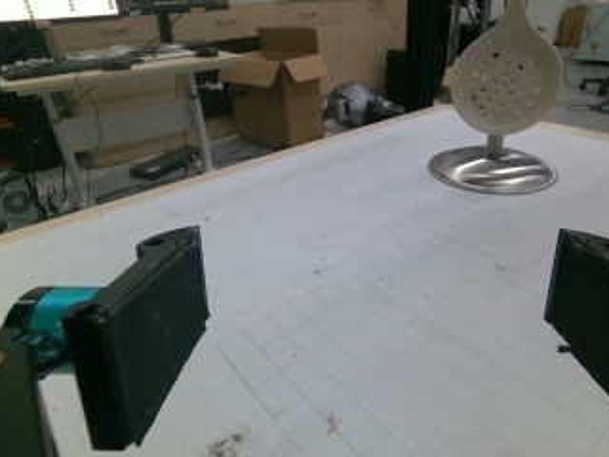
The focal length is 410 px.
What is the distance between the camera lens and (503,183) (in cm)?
44.0

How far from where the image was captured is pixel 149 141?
2525 mm

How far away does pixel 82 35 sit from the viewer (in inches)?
86.95

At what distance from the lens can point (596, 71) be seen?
3.75 meters

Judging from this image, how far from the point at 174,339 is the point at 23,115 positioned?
109.72 inches

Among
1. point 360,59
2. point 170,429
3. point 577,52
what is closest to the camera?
point 170,429

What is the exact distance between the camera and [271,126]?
8.105 feet

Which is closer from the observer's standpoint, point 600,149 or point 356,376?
point 356,376

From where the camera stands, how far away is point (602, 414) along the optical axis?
20.4 centimetres

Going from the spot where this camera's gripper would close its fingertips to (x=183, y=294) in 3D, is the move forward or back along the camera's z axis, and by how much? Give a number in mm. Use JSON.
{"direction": "back", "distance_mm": 32}

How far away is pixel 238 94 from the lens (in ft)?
8.35

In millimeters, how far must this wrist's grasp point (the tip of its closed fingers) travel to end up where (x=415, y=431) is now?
142

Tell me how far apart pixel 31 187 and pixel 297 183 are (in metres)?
1.39

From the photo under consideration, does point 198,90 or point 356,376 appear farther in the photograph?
point 198,90

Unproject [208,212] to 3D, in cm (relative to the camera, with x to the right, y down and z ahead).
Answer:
(-10.1, -1.7, 44.8)

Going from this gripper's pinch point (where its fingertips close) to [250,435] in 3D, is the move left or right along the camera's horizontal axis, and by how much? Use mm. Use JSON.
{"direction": "left", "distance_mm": 46}

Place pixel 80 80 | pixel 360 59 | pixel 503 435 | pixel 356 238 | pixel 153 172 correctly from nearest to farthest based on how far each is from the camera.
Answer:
pixel 503 435 → pixel 356 238 → pixel 80 80 → pixel 153 172 → pixel 360 59

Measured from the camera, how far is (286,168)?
54.0 centimetres

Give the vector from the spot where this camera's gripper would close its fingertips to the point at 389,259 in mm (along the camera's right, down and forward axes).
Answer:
(53, 19, 230)

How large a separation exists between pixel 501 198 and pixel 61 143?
1.86 meters

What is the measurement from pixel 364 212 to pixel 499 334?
0.19 metres

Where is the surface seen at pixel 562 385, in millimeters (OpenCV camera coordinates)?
(145, 88, 221)

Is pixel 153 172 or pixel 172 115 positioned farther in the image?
pixel 153 172

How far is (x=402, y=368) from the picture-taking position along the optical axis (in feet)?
0.80

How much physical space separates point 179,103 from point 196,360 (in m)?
1.96

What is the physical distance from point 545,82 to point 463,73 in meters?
0.08

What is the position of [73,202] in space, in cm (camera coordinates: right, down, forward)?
(-108.1, -12.1, 201.8)
